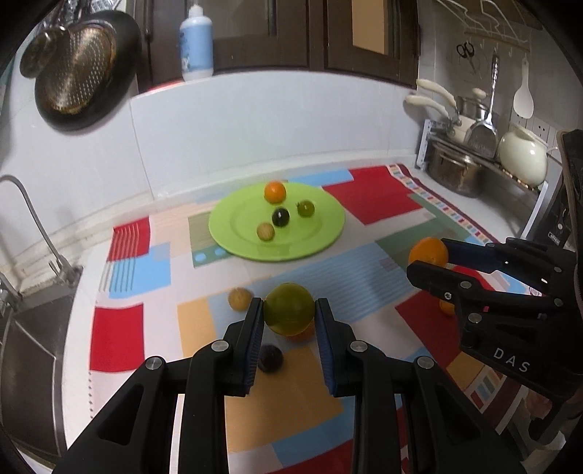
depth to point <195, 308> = 24.3 centimeters
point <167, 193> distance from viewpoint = 38.0 centimeters
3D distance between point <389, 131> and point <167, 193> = 55.4 centimeters
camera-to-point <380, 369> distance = 6.0 centimeters
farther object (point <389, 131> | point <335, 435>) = point <389, 131>
